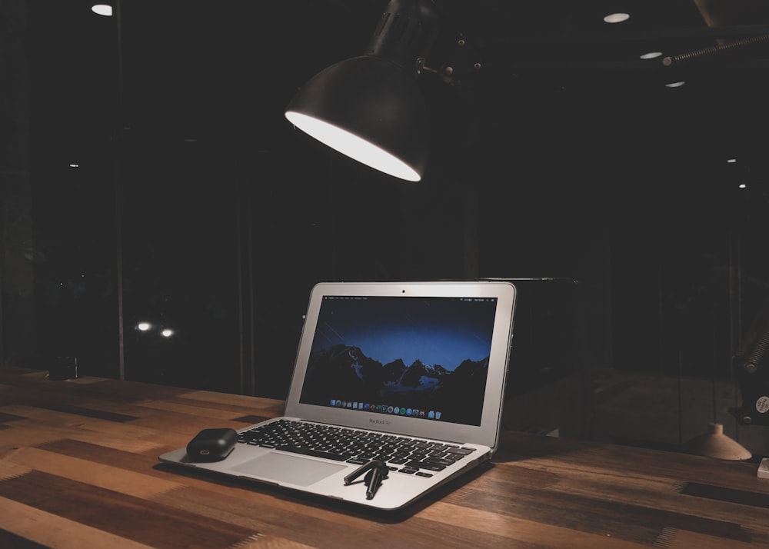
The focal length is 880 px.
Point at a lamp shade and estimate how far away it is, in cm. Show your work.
Location: (367, 114)
Edges: (307, 82), (425, 145)
Size in pixels = sqrt((425 - 307)^2 + (145 - 82)^2) = 134 px
True size ≈ 14.9 cm
Distance = focal length * true size / size in pixels = 880 * 14.9 / 134 = 97.9 cm
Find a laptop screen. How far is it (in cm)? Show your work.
Location: (402, 357)
Edges: (310, 357), (488, 355)
Size in pixels = sqrt((488 - 310)^2 + (357 - 355)^2) = 178 px
True size ≈ 22.3 cm
Distance = focal length * true size / size in pixels = 880 * 22.3 / 178 = 110.2 cm
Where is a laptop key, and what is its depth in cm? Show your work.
Location: (315, 453)
Edges: (277, 447), (351, 457)
Size in pixels = sqrt((351 - 277)^2 + (457 - 447)^2) = 75 px
True size ≈ 8.3 cm
Distance = focal length * true size / size in pixels = 880 * 8.3 / 75 = 97.4 cm
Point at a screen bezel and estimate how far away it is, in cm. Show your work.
Location: (398, 421)
Edges: (294, 368), (509, 354)
Size in pixels = sqrt((509 - 294)^2 + (368 - 354)^2) = 215 px
True size ≈ 26.0 cm
Distance = focal length * true size / size in pixels = 880 * 26.0 / 215 = 106.4 cm
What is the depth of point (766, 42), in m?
0.824
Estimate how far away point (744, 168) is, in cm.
113.6
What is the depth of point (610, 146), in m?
1.224
